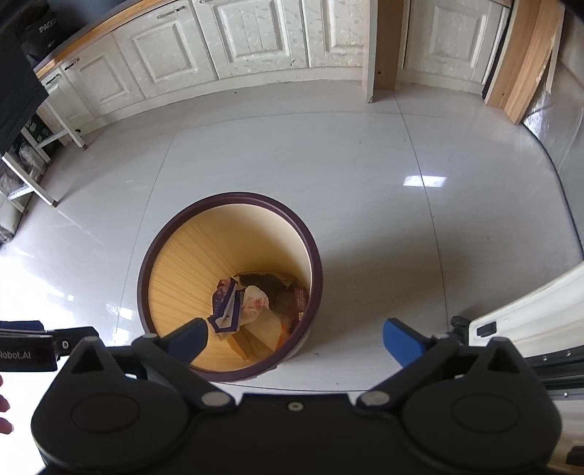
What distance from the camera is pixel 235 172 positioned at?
717mm

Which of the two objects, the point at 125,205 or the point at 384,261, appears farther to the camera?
the point at 125,205

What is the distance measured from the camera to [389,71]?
0.725 metres

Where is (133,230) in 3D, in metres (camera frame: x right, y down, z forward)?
(-0.484, -0.069, 0.687)

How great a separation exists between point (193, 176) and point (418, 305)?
0.683 m

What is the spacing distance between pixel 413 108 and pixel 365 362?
0.788m

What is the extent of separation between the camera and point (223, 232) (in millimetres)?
424

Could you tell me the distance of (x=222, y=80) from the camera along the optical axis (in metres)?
0.861

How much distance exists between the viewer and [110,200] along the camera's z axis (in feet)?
2.481

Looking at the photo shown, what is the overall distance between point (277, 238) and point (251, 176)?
356mm

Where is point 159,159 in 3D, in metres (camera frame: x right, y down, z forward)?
(-0.472, -0.320, 0.795)

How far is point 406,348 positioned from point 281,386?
450 millimetres

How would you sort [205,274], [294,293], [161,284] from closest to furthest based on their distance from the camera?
[161,284]
[205,274]
[294,293]

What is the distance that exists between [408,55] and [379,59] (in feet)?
0.513

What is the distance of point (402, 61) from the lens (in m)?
0.734

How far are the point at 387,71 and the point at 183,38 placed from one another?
716mm

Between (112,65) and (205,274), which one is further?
(112,65)

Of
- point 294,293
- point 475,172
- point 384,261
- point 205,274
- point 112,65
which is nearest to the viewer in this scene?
point 205,274

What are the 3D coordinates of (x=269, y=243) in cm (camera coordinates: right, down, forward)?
(-4.7, -1.8, 44.2)

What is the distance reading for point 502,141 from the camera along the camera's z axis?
2.203 ft

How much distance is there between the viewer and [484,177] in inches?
24.45

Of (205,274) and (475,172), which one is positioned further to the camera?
(475,172)

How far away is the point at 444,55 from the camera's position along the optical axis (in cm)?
66.5
